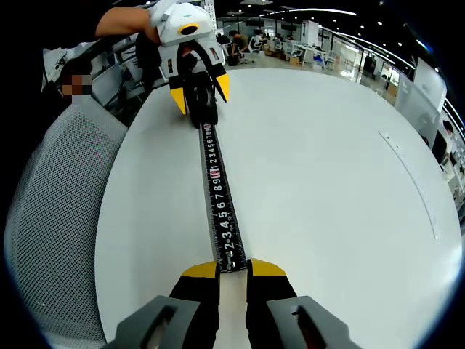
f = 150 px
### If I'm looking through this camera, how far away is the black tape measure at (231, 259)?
It's about 11.4 centimetres away.

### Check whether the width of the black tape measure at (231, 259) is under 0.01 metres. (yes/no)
no

